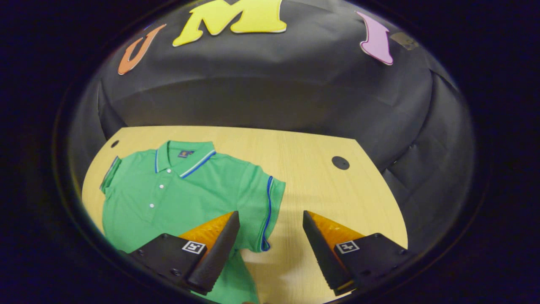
Which of the point at (273, 151) and the point at (332, 127) is at the front, depth-wise?
The point at (273, 151).
Please give distance of the point at (212, 113) from the point at (247, 152). I need it in mm.
197 mm.
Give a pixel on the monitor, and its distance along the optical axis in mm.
Not visible.
Do you have the worktop in sight?
Yes.
